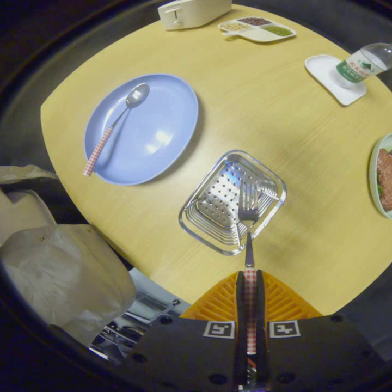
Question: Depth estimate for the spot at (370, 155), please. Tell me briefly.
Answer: The distance from the camera to the spot at (370, 155) is 205 mm.

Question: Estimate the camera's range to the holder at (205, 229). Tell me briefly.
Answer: The estimated depth of the holder at (205, 229) from the camera is 264 mm.

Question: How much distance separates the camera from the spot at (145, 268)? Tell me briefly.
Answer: The distance from the camera to the spot at (145, 268) is 320 mm.

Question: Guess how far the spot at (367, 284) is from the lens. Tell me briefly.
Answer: The camera sees the spot at (367, 284) at a depth of 239 mm.

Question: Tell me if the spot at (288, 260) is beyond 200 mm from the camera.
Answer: yes

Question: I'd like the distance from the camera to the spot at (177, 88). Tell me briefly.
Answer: In camera coordinates, the spot at (177, 88) has a depth of 245 mm.

